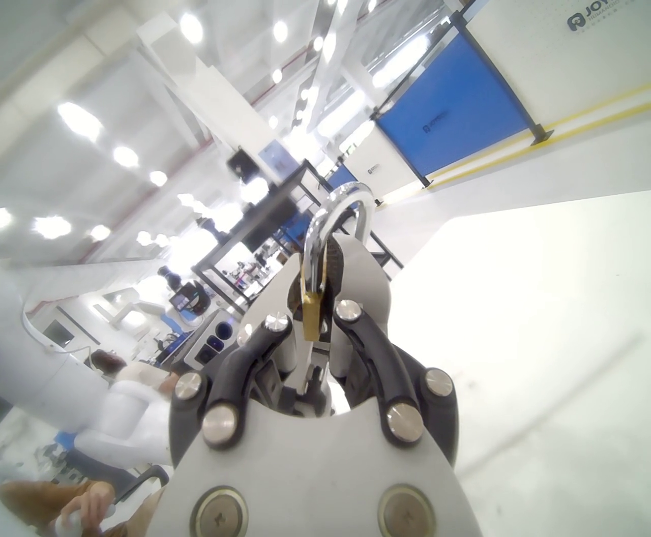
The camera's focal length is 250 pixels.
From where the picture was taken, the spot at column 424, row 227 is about 2.421 m away.
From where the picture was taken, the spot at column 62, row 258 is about 3.864 m away.
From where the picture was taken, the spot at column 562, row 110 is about 1.622 m away.
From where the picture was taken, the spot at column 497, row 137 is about 2.163 m away.
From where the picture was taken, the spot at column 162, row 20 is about 1.897 m away.
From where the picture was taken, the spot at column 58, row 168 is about 2.712 m away.
